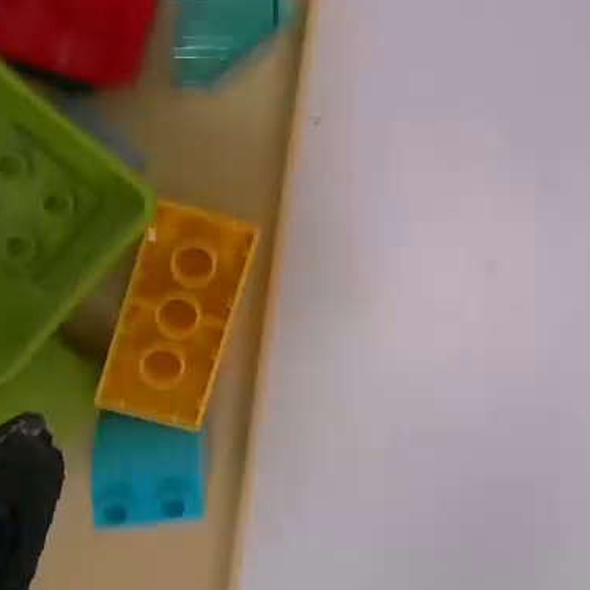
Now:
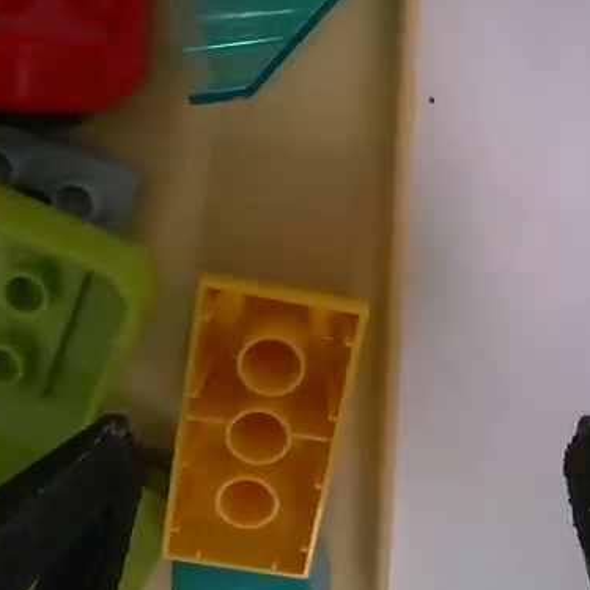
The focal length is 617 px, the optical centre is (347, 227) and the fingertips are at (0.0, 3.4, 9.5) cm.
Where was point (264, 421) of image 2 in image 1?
[182, 308]
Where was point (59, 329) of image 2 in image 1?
[63, 235]
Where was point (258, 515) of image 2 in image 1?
[169, 378]
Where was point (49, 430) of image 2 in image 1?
[34, 305]
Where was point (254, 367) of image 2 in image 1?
[181, 266]
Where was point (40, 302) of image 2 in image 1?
[63, 210]
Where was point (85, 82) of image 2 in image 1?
[102, 64]
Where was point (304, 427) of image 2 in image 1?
[209, 314]
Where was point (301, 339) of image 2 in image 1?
[215, 249]
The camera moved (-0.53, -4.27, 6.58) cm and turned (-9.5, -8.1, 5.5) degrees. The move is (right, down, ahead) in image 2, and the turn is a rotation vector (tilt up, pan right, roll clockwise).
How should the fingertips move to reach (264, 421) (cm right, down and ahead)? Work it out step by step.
Same point in image 1: (182, 308)
Lens distortion: small
Without the rotation = (182, 308) rotated by (9.5, 8.1, -5.5) degrees = (277, 215)
Disparity in y = 215 − 421 = -206 px
Pixels from centre = 215 − 227 = -12 px
Depth = (focal length × move down − pixels from centre × move ahead) / disparity = (617 × (-4.27) − (-12) × 6.58) / (-206) = (-2634.59 − (-78.96)) / (-206) = -2555.63 / (-206) = 12.4 cm
Right of the camera = (x − centre x) × depth / focal length = (264 − 347) × 12.4 / 617 = -1.7 cm
Down from the camera = (y − centre y) × depth / focal length = (421 − 227) × 12.4 / 617 = 3.9 cm
From the fingertips = (right, down, depth) − fingertips = (-1.7, 3.9, 12.4) − (0.0, 3.4, 9.5) = (-1.7, 0.5, 2.9) cm
If I closed now, would that point be between the fingertips? no
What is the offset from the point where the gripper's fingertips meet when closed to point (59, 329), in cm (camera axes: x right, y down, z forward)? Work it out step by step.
Same point in image 1: (63, 235)
Lens distortion: small
Without the rotation = (63, 235) rotated by (9.5, 8.1, -5.5) degrees = (158, 156)
Disparity in y = 156 − 329 = -173 px
Pixels from centre = 156 − 227 = -71 px
Depth = (focal length × move down − pixels from centre × move ahead) / disparity = (617 × (-4.27) − (-71) × 6.58) / (-173) = (-2634.59 − (-467.18)) / (-173) = -2167.41 / (-173) = 12.5 cm
Right of the camera = (x − centre x) × depth / focal length = (59 − 347) × 12.5 / 617 = -5.8 cm
Down from the camera = (y − centre y) × depth / focal length = (329 − 227) × 12.5 / 617 = 2.1 cm
From the fingertips = (right, down, depth) − fingertips = (-5.8, 2.1, 12.5) − (0.0, 3.4, 9.5) = (-5.8, -1.3, 3.0) cm
If I closed now, would that point be between the fingertips? no
